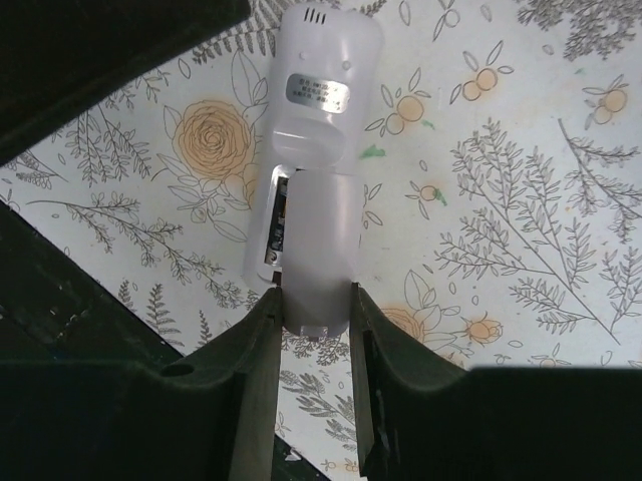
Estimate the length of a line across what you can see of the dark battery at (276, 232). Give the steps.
Physical span ≈ 4.5 cm
Endpoints: (272, 264), (284, 176)
Span in pixels = sqrt((284 - 272)^2 + (264 - 176)^2) = 89 px
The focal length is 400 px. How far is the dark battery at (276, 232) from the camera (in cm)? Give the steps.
Distance = focal length * physical span / span in pixels = 400 * 4.5 / 89 = 20.2 cm
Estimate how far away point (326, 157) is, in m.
0.178
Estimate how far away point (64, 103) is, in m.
0.065
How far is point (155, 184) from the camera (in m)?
0.209
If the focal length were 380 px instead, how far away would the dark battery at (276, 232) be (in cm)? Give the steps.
Distance = focal length * physical span / span in pixels = 380 * 4.5 / 89 = 19.2 cm
